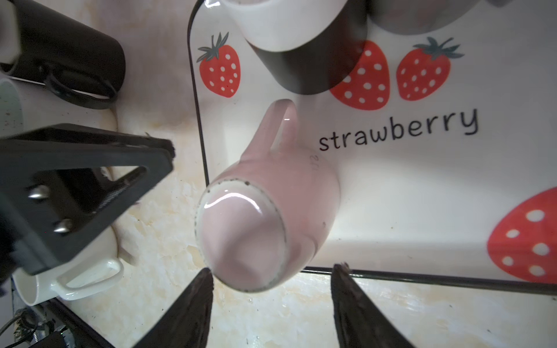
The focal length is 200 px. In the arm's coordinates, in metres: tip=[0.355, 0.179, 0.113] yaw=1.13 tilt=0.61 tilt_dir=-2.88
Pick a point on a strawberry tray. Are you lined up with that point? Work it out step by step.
Strawberry tray: at (434, 134)
Where the gripper would land if lowered straight down: (268, 276)
Offset right in the picture ≈ 0.092 m
Offset up in the picture ≈ 0.070 m
Picture right, in the arm's axes = (cos(yaw), sin(yaw)) = (cos(1.13), sin(1.13)) = (0.427, 0.904)
Picture up, in the arm's axes = (-sin(yaw), cos(yaw)) = (-0.904, 0.427)
Move = offset right × picture right + offset up × picture up = 0.092 × (0.427, 0.904) + 0.070 × (-0.904, 0.427) = (-0.024, 0.113) m
Target = tip + move = (0.355, 0.179) + (-0.024, 0.113) = (0.331, 0.292) m
Distance to move = √((-0.024)² + 0.113²) = 0.116 m
Lined up (within 0.02 m)? 0.116 ≥ 0.02, so no
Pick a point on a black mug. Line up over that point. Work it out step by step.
Black mug: at (70, 57)
Where the gripper would land if lowered straight down: (268, 276)
Offset right in the picture ≈ -0.264 m
Offset up in the picture ≈ 0.165 m
Picture right, in the arm's axes = (cos(yaw), sin(yaw)) = (cos(1.13), sin(1.13)) = (0.427, 0.904)
Picture up, in the arm's axes = (-sin(yaw), cos(yaw)) = (-0.904, 0.427)
Move = offset right × picture right + offset up × picture up = -0.264 × (0.427, 0.904) + 0.165 × (-0.904, 0.427) = (-0.262, -0.168) m
Target = tip + move = (0.355, 0.179) + (-0.262, -0.168) = (0.093, 0.011) m
Distance to move = √((-0.262)² + (-0.168)²) = 0.311 m
Lined up before the move (within 0.02 m)? 0.311 ≥ 0.02, so no
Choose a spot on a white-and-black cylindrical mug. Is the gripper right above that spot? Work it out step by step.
White-and-black cylindrical mug: at (304, 36)
Where the gripper would land if lowered straight down: (268, 276)
Offset right in the picture ≈ 0.014 m
Offset up in the picture ≈ 0.113 m
Picture right, in the arm's axes = (cos(yaw), sin(yaw)) = (cos(1.13), sin(1.13)) = (0.427, 0.904)
Picture up, in the arm's axes = (-sin(yaw), cos(yaw)) = (-0.904, 0.427)
Move = offset right × picture right + offset up × picture up = 0.014 × (0.427, 0.904) + 0.113 × (-0.904, 0.427) = (-0.096, 0.061) m
Target = tip + move = (0.355, 0.179) + (-0.096, 0.061) = (0.259, 0.240) m
Distance to move = √((-0.096)² + 0.061²) = 0.114 m
Lined up (within 0.02 m)? 0.114 ≥ 0.02, so no
